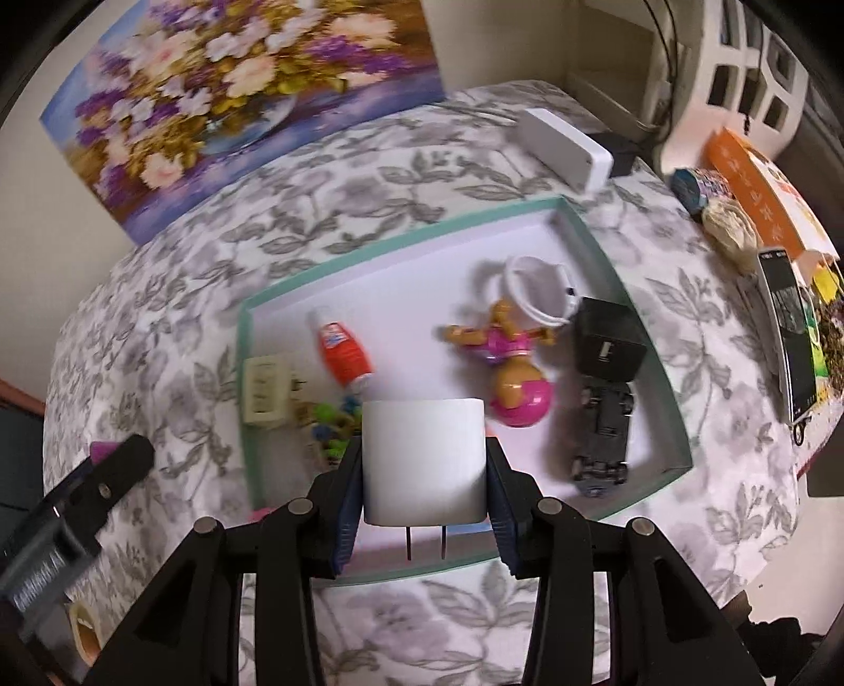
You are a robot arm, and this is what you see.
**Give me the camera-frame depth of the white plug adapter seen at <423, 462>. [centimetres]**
9.5 cm.

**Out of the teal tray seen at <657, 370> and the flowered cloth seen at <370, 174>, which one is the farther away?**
The flowered cloth.

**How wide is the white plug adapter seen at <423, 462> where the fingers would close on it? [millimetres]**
39 mm.

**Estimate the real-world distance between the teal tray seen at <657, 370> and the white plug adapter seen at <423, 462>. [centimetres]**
17.6 cm.

